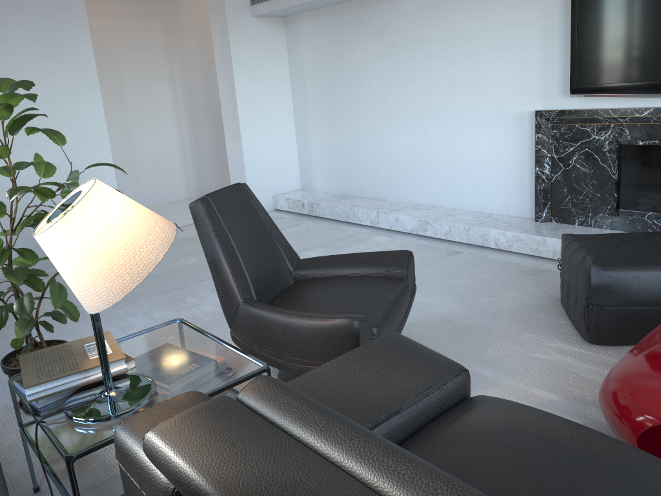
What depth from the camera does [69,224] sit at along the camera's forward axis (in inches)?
53.6

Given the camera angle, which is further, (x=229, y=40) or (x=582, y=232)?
(x=229, y=40)

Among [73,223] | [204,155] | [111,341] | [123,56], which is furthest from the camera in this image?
[204,155]

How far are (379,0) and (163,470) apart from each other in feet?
14.5

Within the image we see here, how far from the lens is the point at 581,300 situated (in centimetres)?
253

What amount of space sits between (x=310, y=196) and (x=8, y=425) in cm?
367

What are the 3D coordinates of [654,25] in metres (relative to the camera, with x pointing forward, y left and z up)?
(3.14, -1.78, 1.10)

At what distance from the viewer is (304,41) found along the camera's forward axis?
18.1ft

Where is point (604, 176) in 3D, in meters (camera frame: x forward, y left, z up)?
(3.61, -1.73, 0.31)

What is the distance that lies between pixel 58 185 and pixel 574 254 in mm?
2284

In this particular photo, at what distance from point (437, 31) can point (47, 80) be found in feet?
9.81

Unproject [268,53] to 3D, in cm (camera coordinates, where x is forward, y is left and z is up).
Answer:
(561, 61, 168)

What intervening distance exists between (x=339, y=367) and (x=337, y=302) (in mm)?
664

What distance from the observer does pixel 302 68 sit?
18.5 ft

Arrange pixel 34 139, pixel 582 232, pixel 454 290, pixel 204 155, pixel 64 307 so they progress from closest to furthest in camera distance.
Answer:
1. pixel 64 307
2. pixel 454 290
3. pixel 582 232
4. pixel 34 139
5. pixel 204 155

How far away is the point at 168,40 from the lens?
21.6ft

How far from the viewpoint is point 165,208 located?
6.49 m

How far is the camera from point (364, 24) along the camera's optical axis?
490 centimetres

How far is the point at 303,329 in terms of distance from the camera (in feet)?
6.47

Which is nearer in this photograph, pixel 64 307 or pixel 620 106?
pixel 64 307

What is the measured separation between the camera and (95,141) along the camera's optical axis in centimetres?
464

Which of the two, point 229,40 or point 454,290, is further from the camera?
point 229,40

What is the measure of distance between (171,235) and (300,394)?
60 cm
